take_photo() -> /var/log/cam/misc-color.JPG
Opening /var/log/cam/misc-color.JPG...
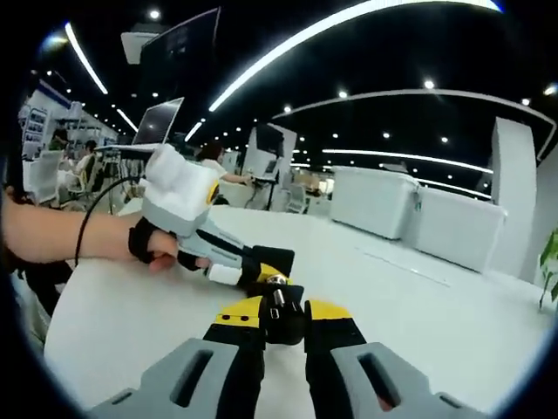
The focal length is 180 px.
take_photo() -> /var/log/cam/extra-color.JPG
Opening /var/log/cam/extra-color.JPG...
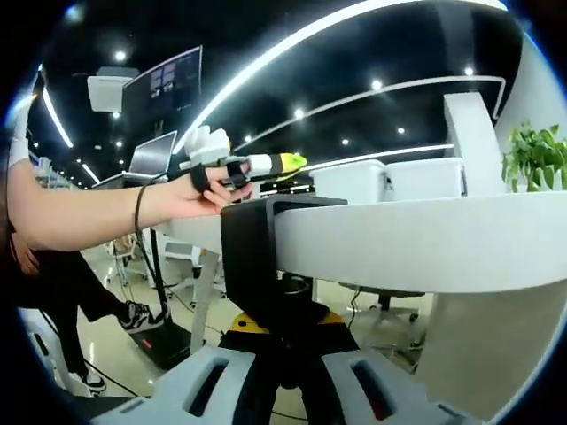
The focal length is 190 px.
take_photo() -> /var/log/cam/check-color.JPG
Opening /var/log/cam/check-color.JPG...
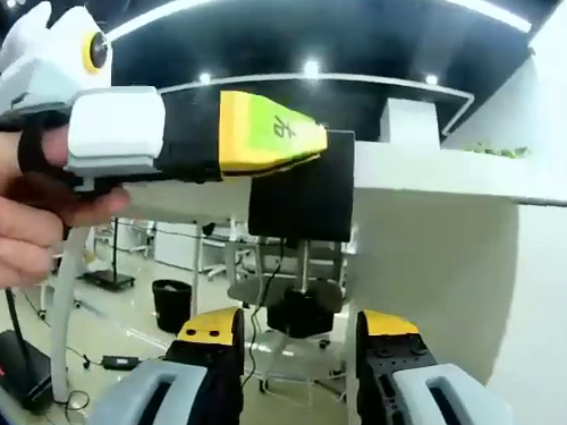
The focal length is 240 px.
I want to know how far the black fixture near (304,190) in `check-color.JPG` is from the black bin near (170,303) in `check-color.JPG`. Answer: 129.8 cm
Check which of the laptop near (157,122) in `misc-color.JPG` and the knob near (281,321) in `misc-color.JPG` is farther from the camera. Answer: the laptop
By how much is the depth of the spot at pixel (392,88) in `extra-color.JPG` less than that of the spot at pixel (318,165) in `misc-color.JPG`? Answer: 294.0 cm
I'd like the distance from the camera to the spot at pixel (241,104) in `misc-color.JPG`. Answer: 396.8 cm
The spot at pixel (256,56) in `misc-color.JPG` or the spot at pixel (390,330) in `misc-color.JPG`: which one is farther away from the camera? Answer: the spot at pixel (256,56) in `misc-color.JPG`
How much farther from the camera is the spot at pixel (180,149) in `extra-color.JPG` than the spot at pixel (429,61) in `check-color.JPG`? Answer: 135.1 cm
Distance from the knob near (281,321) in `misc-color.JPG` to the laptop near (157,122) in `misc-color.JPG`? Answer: 89.8 cm
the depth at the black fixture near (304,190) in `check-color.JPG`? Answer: 10.8 cm
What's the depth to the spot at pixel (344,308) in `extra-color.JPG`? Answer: 122.6 cm
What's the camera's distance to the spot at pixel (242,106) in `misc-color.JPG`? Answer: 404.0 cm
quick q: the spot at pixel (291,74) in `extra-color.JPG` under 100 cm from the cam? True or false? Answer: false
